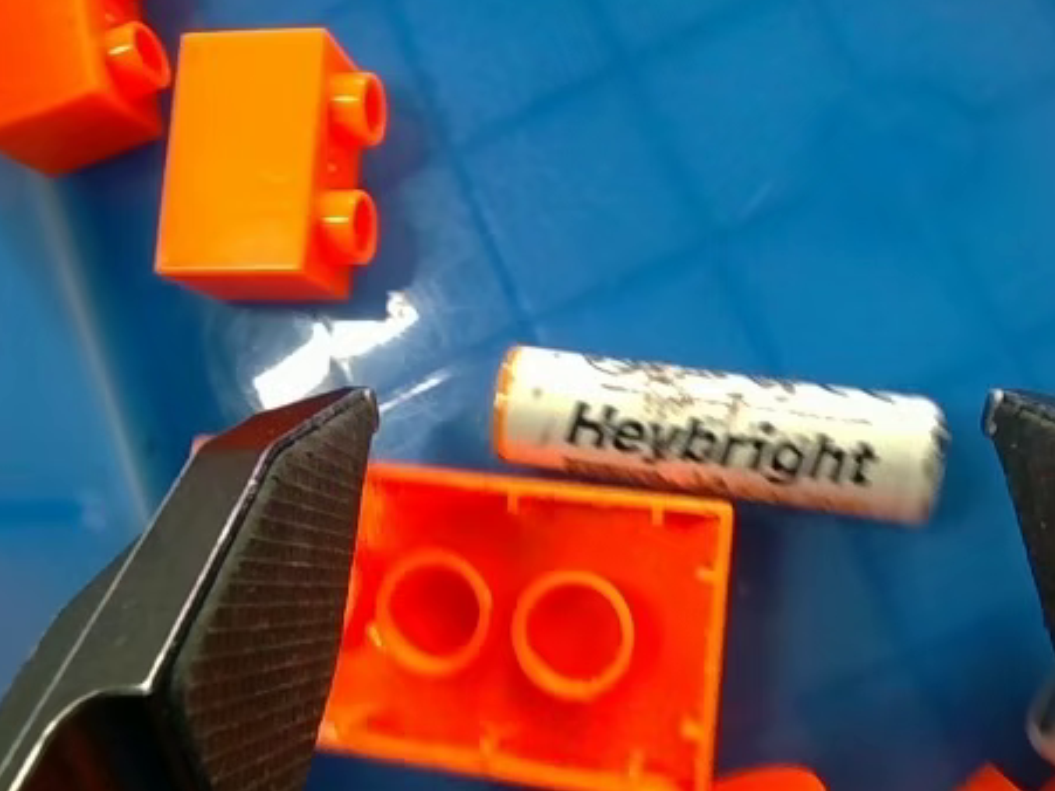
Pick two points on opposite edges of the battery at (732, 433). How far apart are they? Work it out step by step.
Actual size ≈ 5.2 cm
Opposite edges: (494, 400), (943, 464)
Size in pixels = √((943 − 494)² + (464 − 400)²) = 454 px
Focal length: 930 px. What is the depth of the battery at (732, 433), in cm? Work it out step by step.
Distance = focal length × actual size / size in pixels = 930 × 5.2 / 454 = 10.7 cm
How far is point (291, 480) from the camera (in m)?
0.078
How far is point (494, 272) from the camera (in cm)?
12.9
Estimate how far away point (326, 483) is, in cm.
8.7
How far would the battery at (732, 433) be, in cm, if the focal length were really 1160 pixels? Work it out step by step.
Distance = focal length × actual size / size in pixels = 1160 × 5.2 / 454 = 13.3 cm
